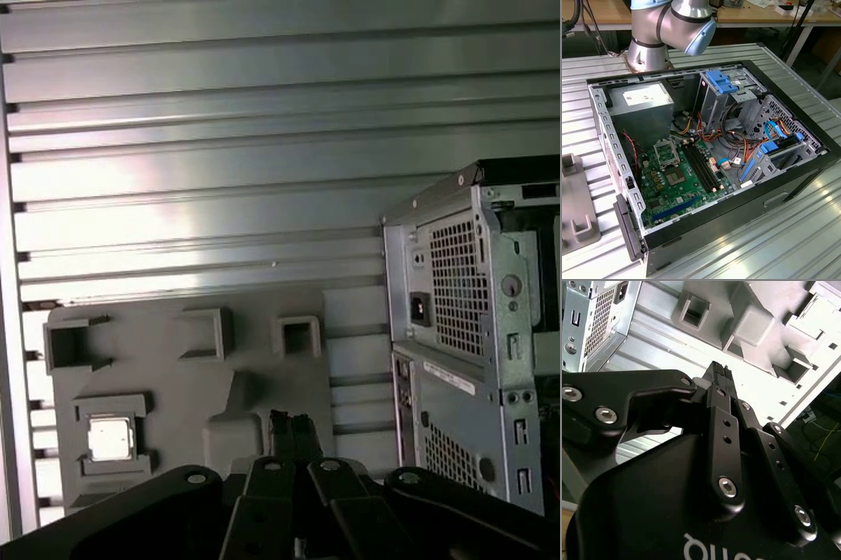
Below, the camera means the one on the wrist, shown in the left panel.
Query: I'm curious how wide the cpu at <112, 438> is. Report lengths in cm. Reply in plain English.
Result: For the cpu at <112, 438>, the width is 3.5 centimetres.
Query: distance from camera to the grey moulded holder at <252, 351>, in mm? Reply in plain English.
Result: The depth of the grey moulded holder at <252, 351> is 368 millimetres.
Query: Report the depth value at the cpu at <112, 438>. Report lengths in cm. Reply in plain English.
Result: The cpu at <112, 438> appears at a camera distance of 35.2 centimetres.
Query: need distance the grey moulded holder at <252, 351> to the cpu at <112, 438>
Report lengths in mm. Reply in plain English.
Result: The estimated distance from the cpu at <112, 438> to the grey moulded holder at <252, 351> is 125 millimetres.
